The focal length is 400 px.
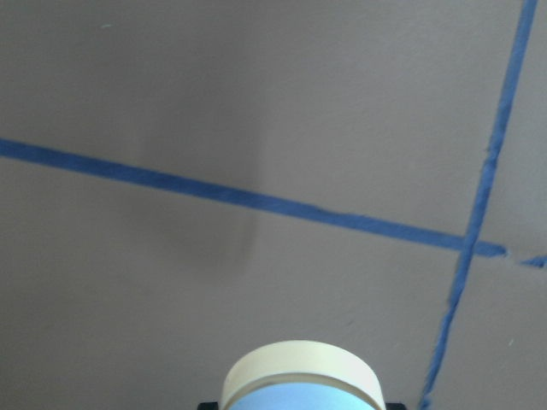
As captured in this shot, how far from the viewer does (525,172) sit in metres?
0.27

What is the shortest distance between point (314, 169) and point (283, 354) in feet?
0.45

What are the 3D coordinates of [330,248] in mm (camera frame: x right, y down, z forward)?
(37, 27, 259)

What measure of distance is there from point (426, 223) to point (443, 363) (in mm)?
101

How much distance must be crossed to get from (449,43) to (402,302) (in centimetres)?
17.3

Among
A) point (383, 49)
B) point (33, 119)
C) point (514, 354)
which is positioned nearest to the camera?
point (33, 119)

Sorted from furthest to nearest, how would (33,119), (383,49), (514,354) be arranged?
1. (514,354)
2. (383,49)
3. (33,119)

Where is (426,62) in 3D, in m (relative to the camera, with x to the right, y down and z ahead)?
(0.098, -0.093, 0.255)

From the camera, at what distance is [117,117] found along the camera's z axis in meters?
0.23

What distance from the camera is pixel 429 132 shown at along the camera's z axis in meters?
0.26

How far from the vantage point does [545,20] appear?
0.863 ft

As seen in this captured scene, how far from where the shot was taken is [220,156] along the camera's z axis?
243mm

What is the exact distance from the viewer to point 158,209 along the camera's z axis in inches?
9.48

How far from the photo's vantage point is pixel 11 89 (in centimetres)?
22.2

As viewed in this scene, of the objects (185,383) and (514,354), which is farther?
(514,354)

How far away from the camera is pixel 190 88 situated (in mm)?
236

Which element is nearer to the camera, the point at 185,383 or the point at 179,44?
the point at 179,44

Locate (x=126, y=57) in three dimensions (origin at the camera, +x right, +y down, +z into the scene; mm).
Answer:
(-85, -87, 229)

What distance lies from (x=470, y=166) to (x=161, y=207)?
0.666ft

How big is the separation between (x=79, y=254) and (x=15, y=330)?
6.0 centimetres

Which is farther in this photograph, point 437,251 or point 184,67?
point 437,251

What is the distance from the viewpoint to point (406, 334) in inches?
10.71

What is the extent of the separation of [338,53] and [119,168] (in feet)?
0.49
